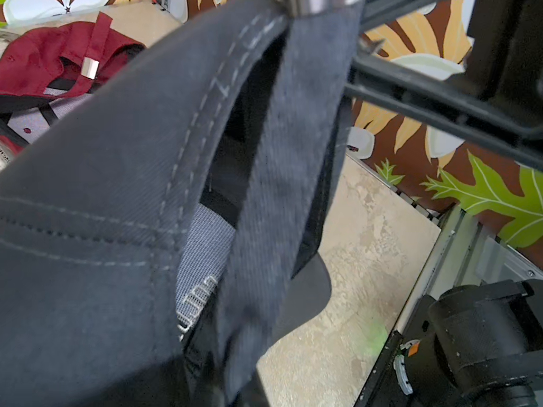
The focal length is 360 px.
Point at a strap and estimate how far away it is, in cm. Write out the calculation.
Location: (321, 41)
Opposite edges: (224, 384), (330, 11)
Size in the image = sqrt((330 - 224)^2 + (384 - 11)^2) = 388 px
True size: about 7.8 cm
Depth = focal length * true size / size in the image = 360 * 7.8 / 388 = 7.2 cm
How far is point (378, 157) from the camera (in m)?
0.652
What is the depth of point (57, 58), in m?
0.419
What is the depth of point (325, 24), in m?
0.076
